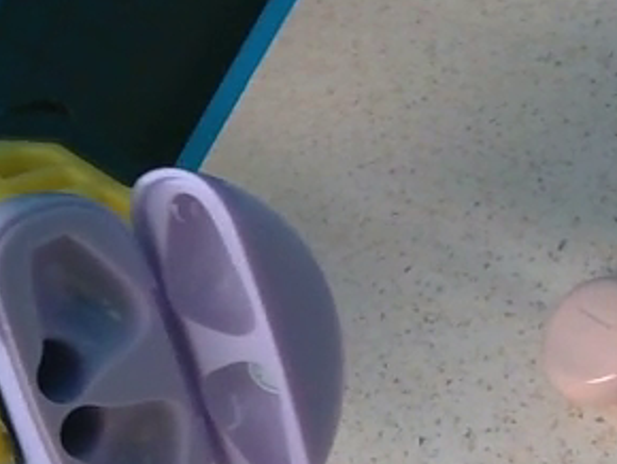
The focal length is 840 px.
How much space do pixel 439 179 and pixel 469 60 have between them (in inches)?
3.00

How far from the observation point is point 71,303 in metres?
0.108

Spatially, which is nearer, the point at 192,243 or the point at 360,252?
the point at 192,243

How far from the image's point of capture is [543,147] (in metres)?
0.388

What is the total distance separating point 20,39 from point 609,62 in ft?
1.572

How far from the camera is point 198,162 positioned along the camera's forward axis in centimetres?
71.9

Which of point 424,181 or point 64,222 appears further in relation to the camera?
point 424,181

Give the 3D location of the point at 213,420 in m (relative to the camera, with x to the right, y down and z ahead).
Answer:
(-0.013, 0.026, 0.113)

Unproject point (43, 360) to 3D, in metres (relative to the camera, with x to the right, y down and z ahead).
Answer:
(-0.032, 0.016, 0.105)

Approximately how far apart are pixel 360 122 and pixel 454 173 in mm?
113

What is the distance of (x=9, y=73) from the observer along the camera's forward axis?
0.695 m

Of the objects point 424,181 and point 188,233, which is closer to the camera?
point 188,233

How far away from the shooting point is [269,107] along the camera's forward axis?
2.111 feet

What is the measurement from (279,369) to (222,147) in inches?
22.97

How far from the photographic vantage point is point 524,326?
344 millimetres

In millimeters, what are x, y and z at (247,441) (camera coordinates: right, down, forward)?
(-8, 28, 110)

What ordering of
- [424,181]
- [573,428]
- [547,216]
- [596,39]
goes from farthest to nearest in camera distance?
[424,181]
[596,39]
[547,216]
[573,428]

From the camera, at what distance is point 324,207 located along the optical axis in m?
0.516

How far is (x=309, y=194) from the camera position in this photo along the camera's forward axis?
0.537 meters

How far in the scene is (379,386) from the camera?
399mm

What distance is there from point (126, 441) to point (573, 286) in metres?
0.261

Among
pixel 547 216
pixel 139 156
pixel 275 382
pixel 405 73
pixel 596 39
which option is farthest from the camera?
pixel 139 156
